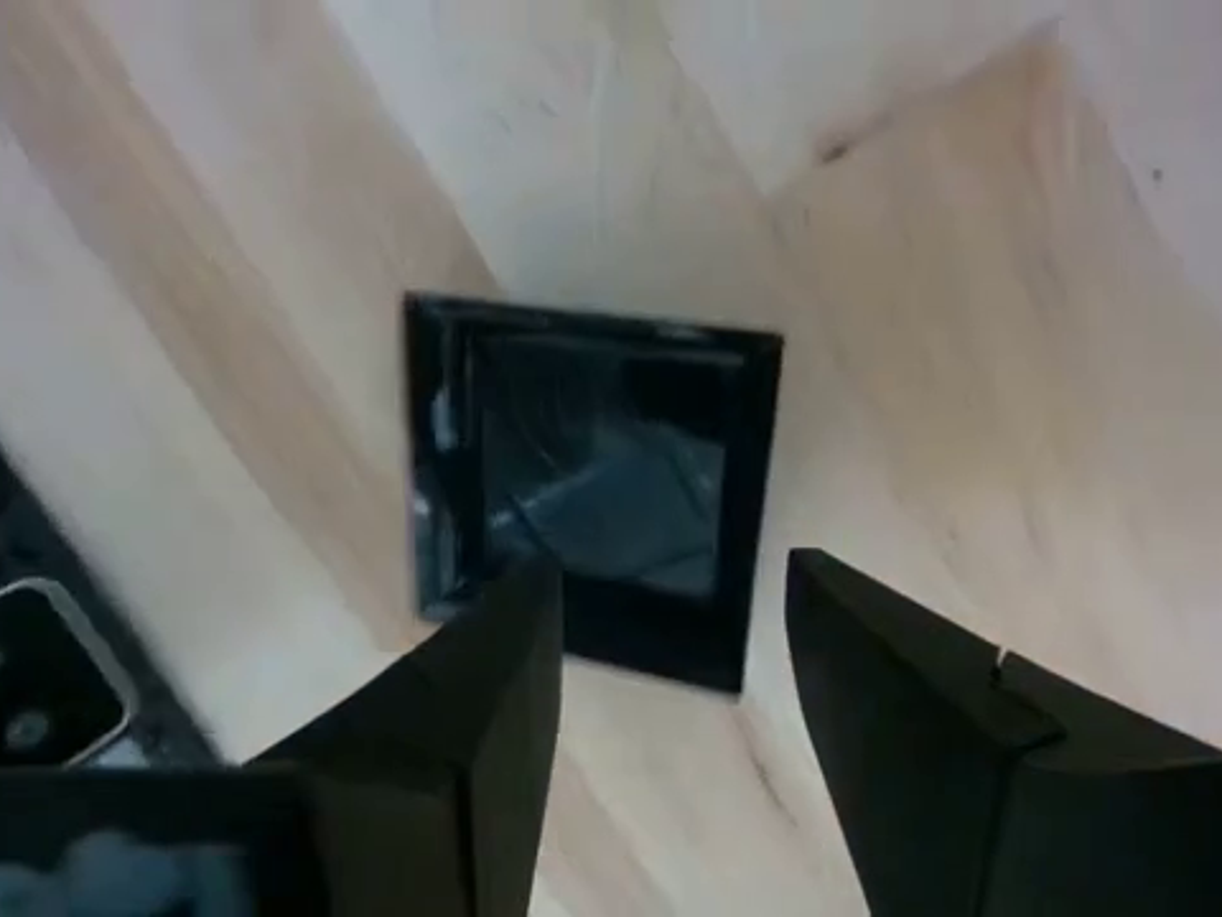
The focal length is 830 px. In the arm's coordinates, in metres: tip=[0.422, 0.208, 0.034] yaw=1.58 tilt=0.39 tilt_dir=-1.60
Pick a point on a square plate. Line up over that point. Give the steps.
Square plate: at (596, 490)
Spot straight below the gripper: (754, 501)
Error right in the image: about -0.028 m
Error up in the image: about -0.002 m
Image right, in the arm's axes = (cos(yaw), sin(yaw)) = (cos(1.58), sin(1.58)) = (-0.009, 1.000)
Image up, in the arm's axes = (-sin(yaw), cos(yaw)) = (-1.000, -0.009)
Move = error right * image right + error up * image up = -0.028 * (-0.009, 1.000) + (-0.002) * (-1.000, -0.009) = (0.002, -0.028) m
Goal = tip + move = (0.422, 0.208) + (0.002, -0.028) = (0.424, 0.180) m
Distance to move = sqrt(0.002^2 + (-0.028)^2) = 0.028 m
Lined up before the move (within 0.02 m)? 0.028 >= 0.02, so no
